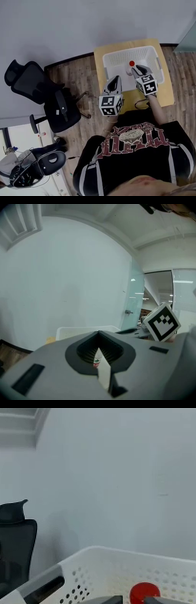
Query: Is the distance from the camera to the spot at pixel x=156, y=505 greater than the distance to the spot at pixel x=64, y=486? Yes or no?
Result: no
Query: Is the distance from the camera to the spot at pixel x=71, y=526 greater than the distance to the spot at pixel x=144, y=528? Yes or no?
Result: yes
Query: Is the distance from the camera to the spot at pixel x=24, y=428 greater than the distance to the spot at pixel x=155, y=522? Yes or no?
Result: yes
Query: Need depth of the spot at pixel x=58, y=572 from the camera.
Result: approximately 240 mm
